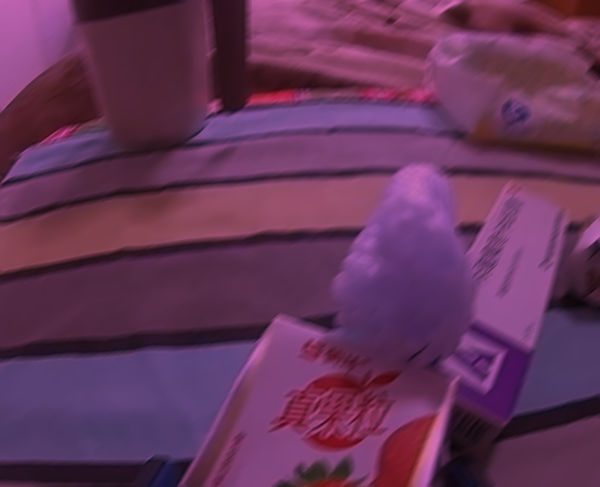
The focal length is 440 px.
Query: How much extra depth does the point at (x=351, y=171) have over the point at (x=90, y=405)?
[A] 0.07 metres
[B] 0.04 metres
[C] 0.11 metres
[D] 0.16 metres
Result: [C] 0.11 metres
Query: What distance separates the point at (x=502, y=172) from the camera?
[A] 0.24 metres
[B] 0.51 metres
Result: [A] 0.24 metres
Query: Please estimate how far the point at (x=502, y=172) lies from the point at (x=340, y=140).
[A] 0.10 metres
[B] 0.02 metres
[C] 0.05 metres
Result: [A] 0.10 metres
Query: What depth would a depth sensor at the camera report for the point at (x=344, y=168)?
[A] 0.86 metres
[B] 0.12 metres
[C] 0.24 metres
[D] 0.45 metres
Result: [C] 0.24 metres
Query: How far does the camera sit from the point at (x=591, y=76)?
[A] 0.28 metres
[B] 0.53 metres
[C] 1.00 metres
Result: [A] 0.28 metres
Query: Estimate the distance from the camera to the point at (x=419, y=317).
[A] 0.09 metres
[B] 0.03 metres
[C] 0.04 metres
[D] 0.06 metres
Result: [A] 0.09 metres
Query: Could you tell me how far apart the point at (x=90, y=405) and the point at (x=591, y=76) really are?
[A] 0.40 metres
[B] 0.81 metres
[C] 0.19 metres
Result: [A] 0.40 metres
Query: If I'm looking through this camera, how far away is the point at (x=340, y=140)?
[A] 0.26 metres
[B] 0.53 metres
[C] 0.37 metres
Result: [A] 0.26 metres
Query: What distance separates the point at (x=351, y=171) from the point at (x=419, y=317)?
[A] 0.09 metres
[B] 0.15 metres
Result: [B] 0.15 metres
